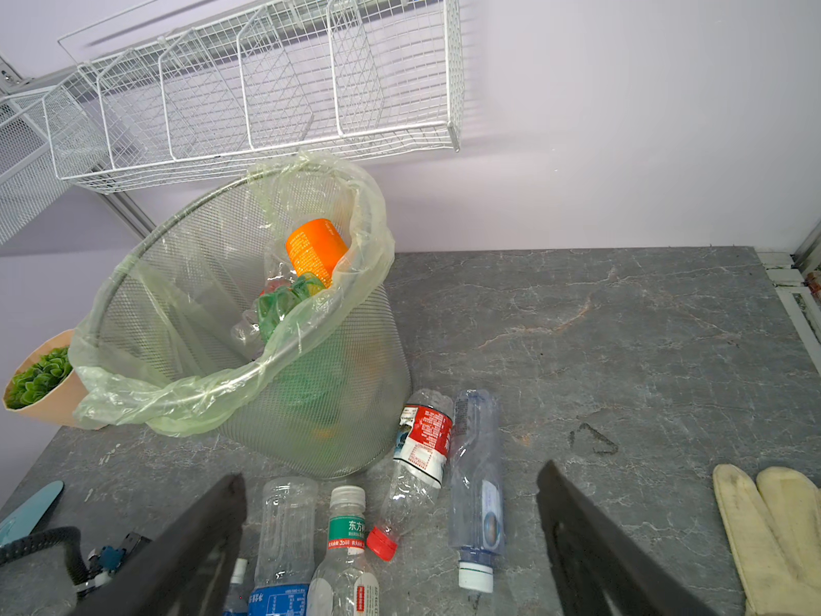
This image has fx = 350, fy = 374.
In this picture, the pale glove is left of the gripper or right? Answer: Right
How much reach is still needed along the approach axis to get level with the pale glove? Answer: Roughly 4.7 inches
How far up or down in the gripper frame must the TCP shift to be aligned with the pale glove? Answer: Down: 8.9 inches
